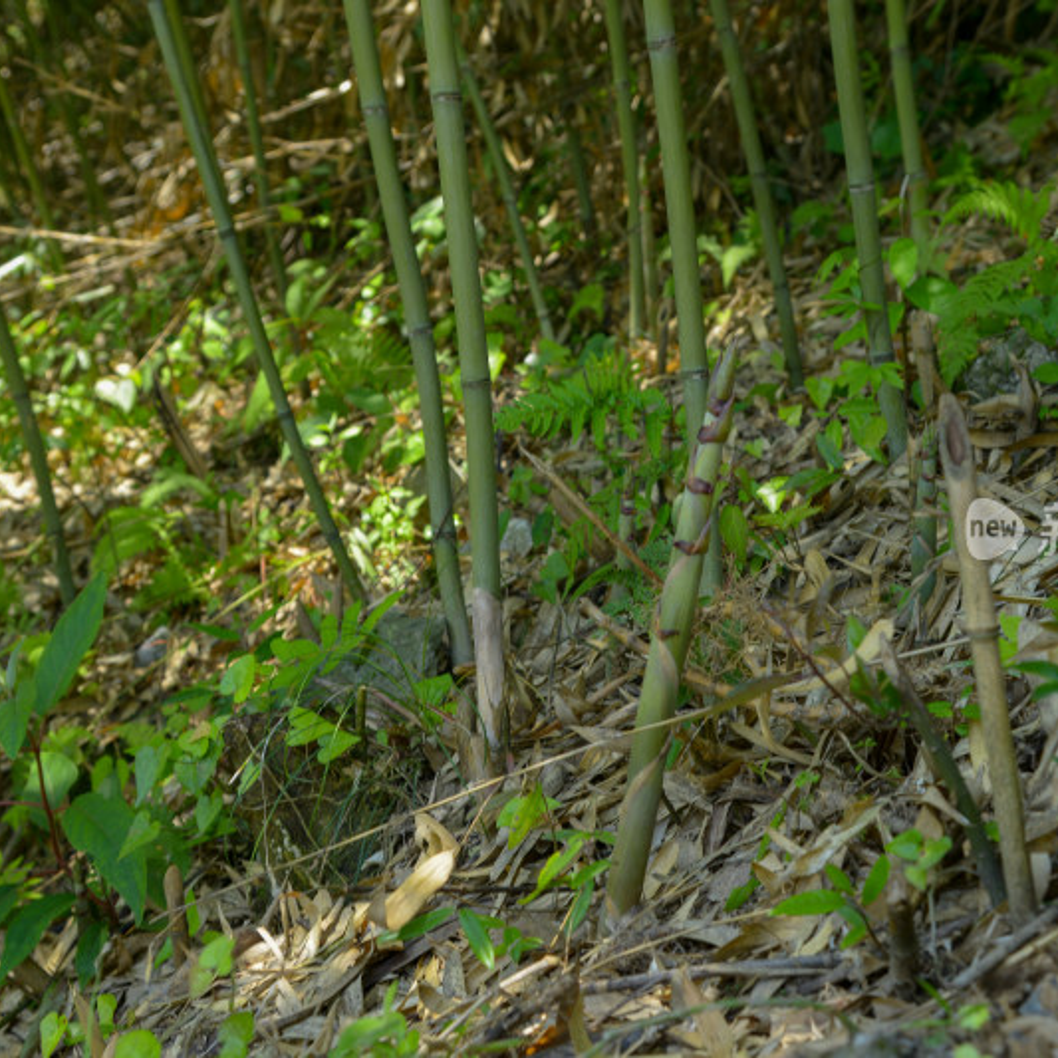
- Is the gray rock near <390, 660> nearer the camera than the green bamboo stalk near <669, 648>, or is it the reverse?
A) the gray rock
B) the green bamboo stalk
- B
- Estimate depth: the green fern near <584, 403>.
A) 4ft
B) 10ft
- B
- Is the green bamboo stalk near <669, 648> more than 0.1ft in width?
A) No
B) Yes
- B
